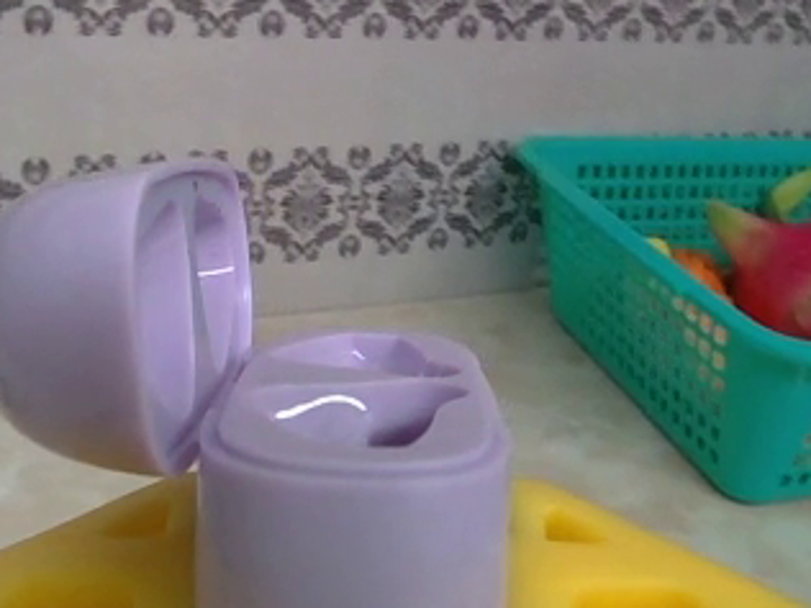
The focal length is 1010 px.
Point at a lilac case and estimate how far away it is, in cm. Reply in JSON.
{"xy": [352, 450], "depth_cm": 6.1}
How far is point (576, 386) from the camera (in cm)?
56.0
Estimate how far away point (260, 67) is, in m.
0.542
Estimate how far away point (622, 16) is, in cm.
62.3
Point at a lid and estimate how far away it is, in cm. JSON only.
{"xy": [114, 288], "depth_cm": 6.5}
